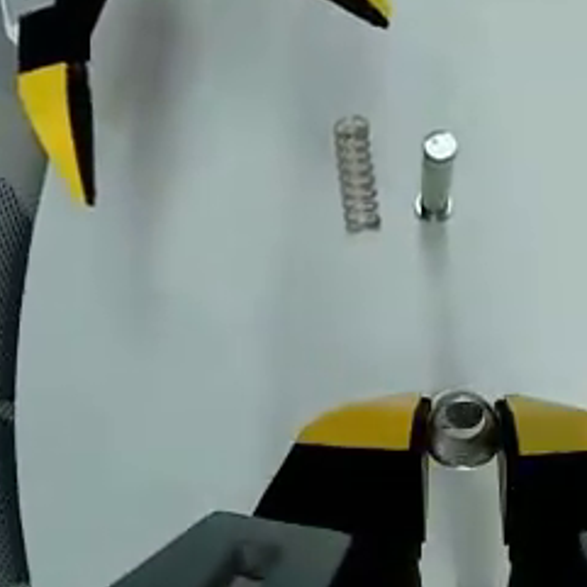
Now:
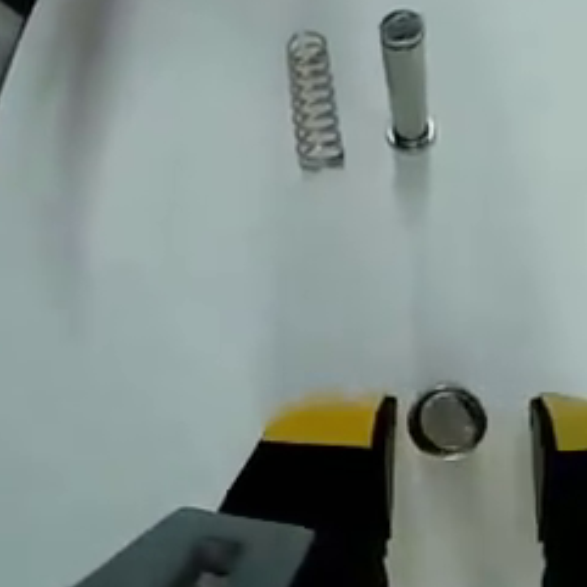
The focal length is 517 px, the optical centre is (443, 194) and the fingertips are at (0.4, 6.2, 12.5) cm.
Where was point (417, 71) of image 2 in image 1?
[446, 171]
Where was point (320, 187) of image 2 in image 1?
[359, 246]
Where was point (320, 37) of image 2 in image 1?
[364, 121]
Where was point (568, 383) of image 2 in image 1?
[538, 388]
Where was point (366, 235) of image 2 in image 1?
[396, 285]
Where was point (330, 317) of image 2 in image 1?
[365, 348]
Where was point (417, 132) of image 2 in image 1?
[439, 207]
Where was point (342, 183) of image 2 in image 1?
[377, 243]
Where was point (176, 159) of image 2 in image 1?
[237, 215]
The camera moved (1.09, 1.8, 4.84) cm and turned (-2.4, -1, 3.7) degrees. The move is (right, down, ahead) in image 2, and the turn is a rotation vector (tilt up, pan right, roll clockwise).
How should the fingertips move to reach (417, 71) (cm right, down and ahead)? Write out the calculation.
Same point in image 1: (446, 171)
Lens distortion: small
Corrected for the turn = (446, 171) rotated by (2.4, 1, -3.7) degrees = (453, 149)
Parallax in y = 149 - 71 = 78 px
Pixels from centre = 149 - 194 = -45 px
Depth = (focal length * move down - pixels from centre * move ahead) / parallax = (517 * 1.8 - (-45) * 4.84) / 78 = (930.6 - (-217.8)) / 78 = 1148.4 / 78 = 14.7 cm
Right of the camera = (x - centre x) * depth / focal length = (417 - 443) * 14.7 / 517 = -0.7 cm
Down from the camera = (y - centre y) * depth / focal length = (71 - 194) * 14.7 / 517 = -3.5 cm
From the fingertips = (right, down, depth) - fingertips = (-0.7, -3.5, 14.7) - (0.4, 6.2, 12.5) = (-1.1, -9.7, 2.2) cm
Between the fingers? no
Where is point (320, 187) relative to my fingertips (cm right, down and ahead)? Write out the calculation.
Same point in image 1: (359, 246)
Lens distortion: small
Corrected for the turn = (359, 246) rotated by (2.4, 1, -3.7) degrees = (371, 229)
Parallax in x = 371 - 320 = 51 px
Pixels from centre = 371 - 443 = -72 px
Depth = (focal length * move right - pixels from centre * move ahead) / parallax = (517 * 1.09 - (-72) * 4.84) / 51 = (563.53 - (-348.48)) / 51 = 912.01 / 51 = 17.9 cm
Right of the camera = (x - centre x) * depth / focal length = (320 - 443) * 17.9 / 517 = -4.3 cm
Down from the camera = (y - centre y) * depth / focal length = (187 - 194) * 17.9 / 517 = -0.2 cm
From the fingertips = (right, down, depth) - fingertips = (-4.3, -0.2, 17.9) - (0.4, 6.2, 12.5) = (-4.7, -6.4, 5.4) cm
Between the fingers? no
